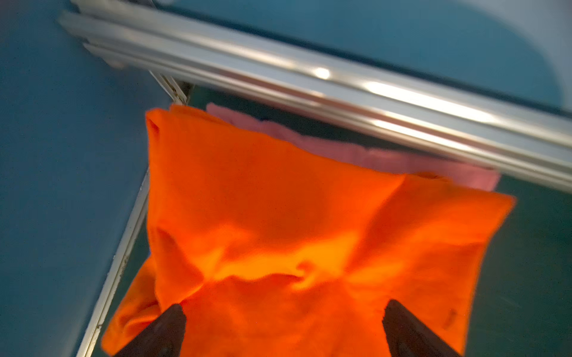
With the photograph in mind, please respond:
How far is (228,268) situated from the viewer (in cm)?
14.2

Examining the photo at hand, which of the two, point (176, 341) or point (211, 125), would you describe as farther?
point (211, 125)

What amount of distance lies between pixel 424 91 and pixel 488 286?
0.196 meters

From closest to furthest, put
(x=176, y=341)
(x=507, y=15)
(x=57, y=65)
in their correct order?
(x=176, y=341), (x=507, y=15), (x=57, y=65)

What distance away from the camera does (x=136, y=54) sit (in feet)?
0.522

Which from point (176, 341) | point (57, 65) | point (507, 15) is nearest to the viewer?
point (176, 341)

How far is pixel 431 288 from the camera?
13.7cm

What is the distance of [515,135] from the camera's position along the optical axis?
0.138 m

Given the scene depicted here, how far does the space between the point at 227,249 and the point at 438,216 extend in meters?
0.148

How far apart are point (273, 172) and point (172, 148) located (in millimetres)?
72

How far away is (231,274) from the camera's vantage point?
144mm

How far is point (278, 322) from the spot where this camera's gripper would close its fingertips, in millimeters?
62

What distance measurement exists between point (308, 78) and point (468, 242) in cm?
15.6

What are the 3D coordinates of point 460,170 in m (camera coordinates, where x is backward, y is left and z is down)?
(-0.173, -0.155, -0.013)

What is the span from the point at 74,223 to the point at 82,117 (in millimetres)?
97

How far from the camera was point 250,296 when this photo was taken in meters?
0.145

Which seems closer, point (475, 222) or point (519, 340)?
point (475, 222)

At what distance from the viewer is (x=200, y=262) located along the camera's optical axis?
13.9 centimetres

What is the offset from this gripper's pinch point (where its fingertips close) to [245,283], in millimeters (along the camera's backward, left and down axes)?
(-52, 27, 15)

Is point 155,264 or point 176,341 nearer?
point 176,341

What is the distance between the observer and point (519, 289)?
0.646 feet

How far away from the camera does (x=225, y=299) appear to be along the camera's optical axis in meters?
0.142

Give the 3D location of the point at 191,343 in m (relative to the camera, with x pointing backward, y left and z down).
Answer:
(-0.135, 0.062, 0.099)

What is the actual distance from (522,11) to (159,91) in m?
0.321

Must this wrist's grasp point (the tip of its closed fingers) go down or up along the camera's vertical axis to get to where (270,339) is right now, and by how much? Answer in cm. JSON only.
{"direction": "down", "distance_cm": 4.9}

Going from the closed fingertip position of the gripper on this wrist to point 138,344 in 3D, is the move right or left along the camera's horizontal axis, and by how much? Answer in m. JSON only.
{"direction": "left", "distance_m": 0.049}

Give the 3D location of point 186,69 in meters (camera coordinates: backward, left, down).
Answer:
(-0.161, 0.078, -0.088)
